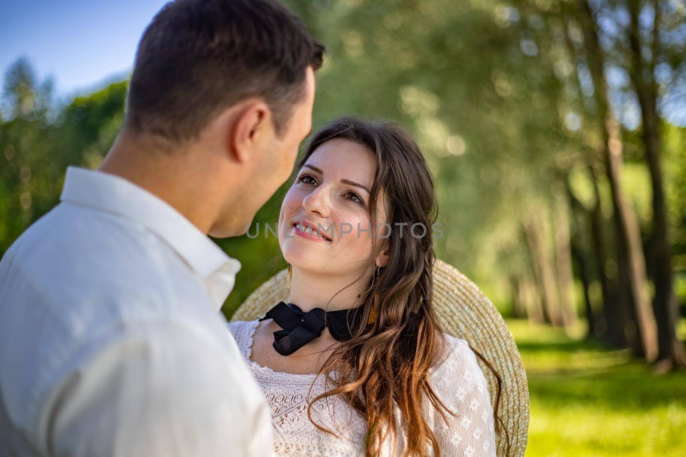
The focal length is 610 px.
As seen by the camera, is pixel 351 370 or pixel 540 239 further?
pixel 540 239

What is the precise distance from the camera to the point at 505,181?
32.5 feet

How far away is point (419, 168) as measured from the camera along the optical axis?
247 centimetres

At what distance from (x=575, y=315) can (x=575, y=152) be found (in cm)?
1269

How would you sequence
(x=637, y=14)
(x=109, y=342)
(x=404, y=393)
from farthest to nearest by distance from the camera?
(x=637, y=14), (x=404, y=393), (x=109, y=342)

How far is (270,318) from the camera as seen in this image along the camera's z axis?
2.56m

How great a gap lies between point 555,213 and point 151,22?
10690mm

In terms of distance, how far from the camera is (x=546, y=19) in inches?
369

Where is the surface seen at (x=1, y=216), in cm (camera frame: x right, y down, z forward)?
(-413, -15, 731)

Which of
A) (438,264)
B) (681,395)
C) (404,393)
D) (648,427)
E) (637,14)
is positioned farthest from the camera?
(637,14)

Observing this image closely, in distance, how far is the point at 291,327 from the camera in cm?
229

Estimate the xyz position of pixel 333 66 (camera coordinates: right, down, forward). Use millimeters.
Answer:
(-154, -2709, 10086)

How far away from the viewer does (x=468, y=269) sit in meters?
10.4

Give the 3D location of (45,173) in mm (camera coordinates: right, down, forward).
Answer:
(-4622, -853, 9406)

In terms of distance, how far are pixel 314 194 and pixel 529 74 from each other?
8137 mm

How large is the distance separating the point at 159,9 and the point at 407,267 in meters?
1.53

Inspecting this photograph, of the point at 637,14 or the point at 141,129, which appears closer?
the point at 141,129

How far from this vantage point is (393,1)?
380 inches

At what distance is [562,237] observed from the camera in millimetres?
15055

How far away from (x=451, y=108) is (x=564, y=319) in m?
11.2

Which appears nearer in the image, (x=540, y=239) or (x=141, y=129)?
(x=141, y=129)

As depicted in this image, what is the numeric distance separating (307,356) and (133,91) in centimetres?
139

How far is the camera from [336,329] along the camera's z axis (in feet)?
7.47
